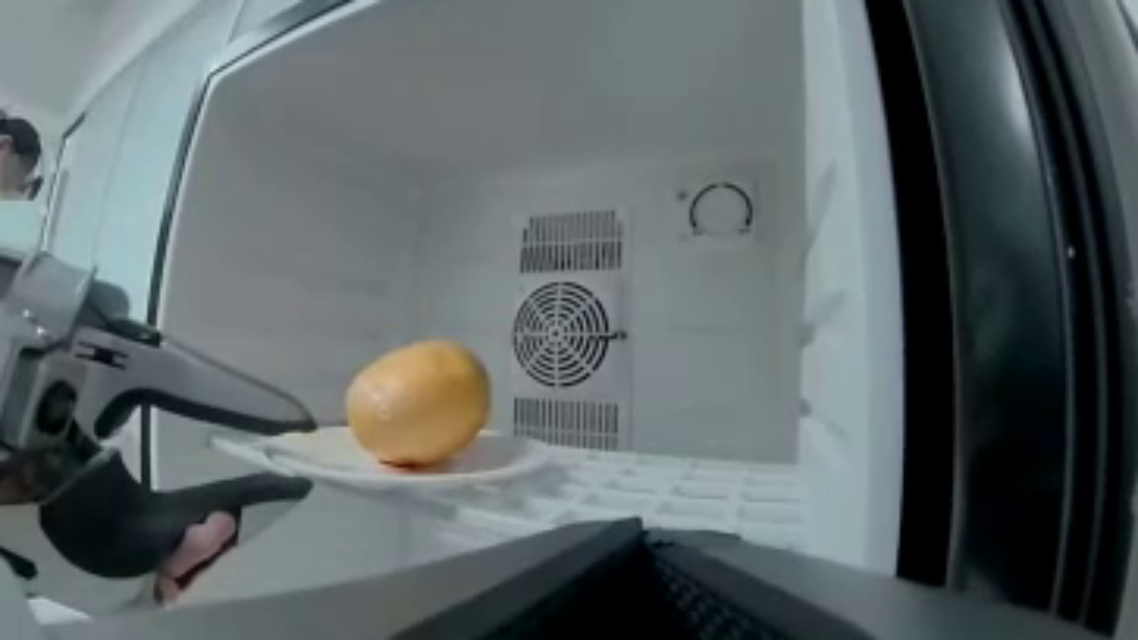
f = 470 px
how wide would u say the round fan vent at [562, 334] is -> 3 in
